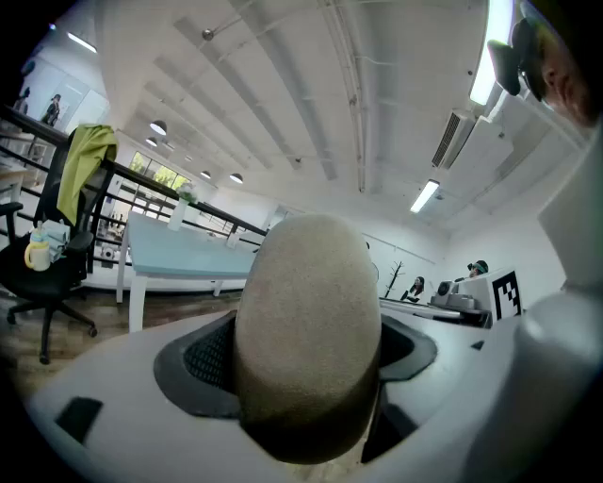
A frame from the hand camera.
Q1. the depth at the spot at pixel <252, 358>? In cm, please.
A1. ~7.0 centimeters.

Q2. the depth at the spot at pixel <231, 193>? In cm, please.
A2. ~619.1 centimeters.

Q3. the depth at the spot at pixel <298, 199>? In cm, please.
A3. ~507.3 centimeters.

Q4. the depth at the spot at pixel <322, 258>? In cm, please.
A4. ~8.2 centimeters.

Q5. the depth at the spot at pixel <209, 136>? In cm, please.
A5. ~397.1 centimeters.

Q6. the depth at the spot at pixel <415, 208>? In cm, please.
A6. ~270.5 centimeters.

